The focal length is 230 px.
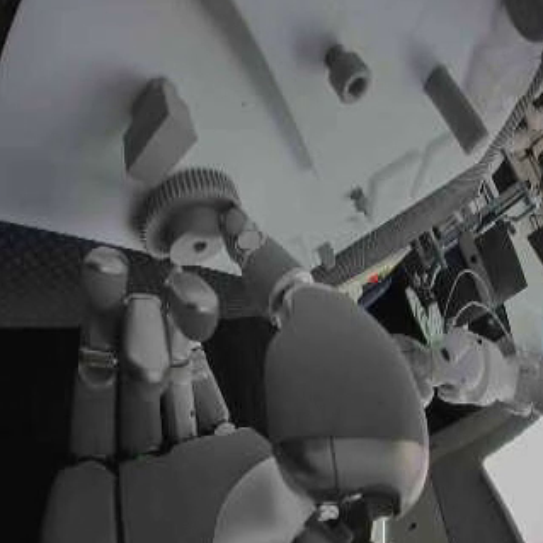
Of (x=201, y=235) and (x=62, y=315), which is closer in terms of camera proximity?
(x=201, y=235)

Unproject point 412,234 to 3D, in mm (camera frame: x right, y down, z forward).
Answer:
(374, -84, 552)

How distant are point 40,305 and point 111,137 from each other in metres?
0.14

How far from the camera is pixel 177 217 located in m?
0.11

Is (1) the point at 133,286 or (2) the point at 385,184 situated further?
(2) the point at 385,184

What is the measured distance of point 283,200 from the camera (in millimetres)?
165

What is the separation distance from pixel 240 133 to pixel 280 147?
0.087ft

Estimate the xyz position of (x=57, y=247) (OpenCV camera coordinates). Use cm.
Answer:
(-11.9, -1.4, 9.2)

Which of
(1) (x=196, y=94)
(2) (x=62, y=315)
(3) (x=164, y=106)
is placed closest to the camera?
(3) (x=164, y=106)

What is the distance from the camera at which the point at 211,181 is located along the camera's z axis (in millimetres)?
108

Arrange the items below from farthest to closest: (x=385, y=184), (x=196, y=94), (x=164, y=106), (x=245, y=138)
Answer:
(x=385, y=184)
(x=245, y=138)
(x=196, y=94)
(x=164, y=106)

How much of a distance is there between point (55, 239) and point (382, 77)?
0.18 metres

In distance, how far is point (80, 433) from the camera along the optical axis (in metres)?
0.06

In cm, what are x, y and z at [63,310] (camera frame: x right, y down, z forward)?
(-16.9, 2.2, 13.6)

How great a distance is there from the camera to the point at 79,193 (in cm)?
7.6

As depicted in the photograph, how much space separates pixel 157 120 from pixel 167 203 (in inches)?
1.89

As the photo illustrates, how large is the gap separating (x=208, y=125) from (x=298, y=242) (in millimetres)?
170

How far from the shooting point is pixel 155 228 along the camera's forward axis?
10.4 cm

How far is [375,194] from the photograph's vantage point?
21.3 centimetres

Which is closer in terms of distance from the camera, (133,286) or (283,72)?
(283,72)

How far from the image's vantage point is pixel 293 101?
8.2 cm

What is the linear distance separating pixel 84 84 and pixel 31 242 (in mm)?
83

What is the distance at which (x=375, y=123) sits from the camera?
4.73 inches
